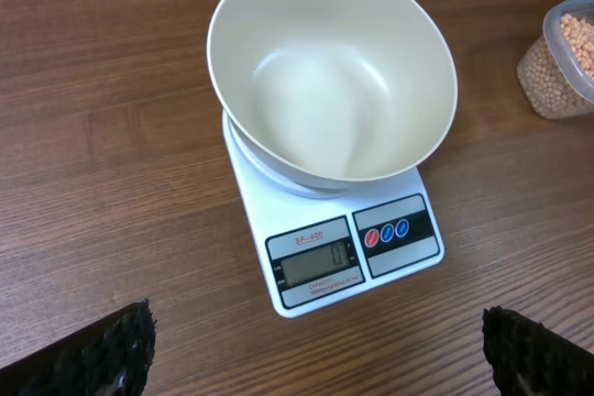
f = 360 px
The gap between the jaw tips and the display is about 180 mm.
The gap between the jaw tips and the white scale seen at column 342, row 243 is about 187 mm.
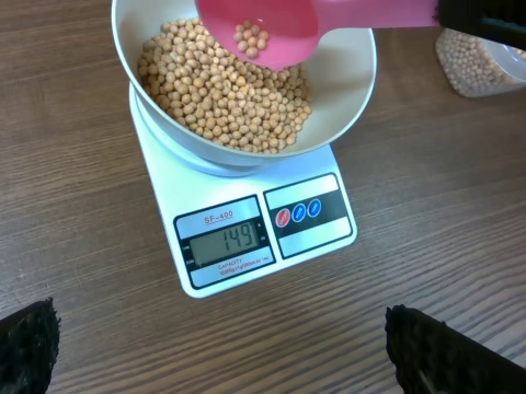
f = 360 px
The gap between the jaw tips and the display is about 175 mm.
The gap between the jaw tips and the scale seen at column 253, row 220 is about 181 mm.
